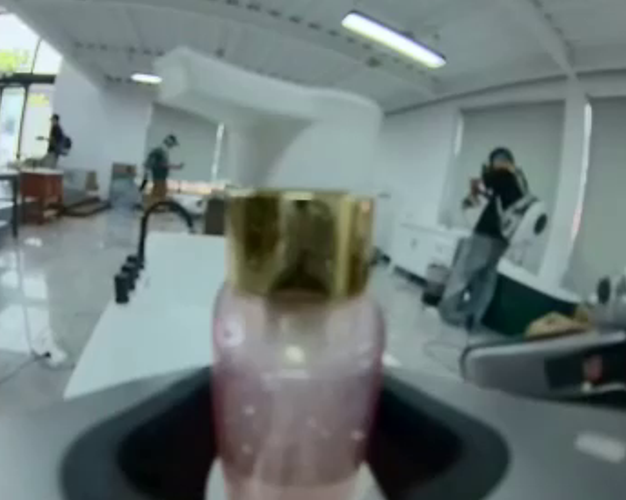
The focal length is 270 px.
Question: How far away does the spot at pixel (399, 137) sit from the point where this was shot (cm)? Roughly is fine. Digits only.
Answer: 455

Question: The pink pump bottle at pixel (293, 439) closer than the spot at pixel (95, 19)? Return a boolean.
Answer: true

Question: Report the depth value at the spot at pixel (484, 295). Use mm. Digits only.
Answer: 2273

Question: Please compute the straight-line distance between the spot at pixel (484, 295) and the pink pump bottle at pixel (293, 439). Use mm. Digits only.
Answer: 2721

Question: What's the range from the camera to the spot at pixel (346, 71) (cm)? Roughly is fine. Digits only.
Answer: 372

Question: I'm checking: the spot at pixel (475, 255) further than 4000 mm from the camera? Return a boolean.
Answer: false

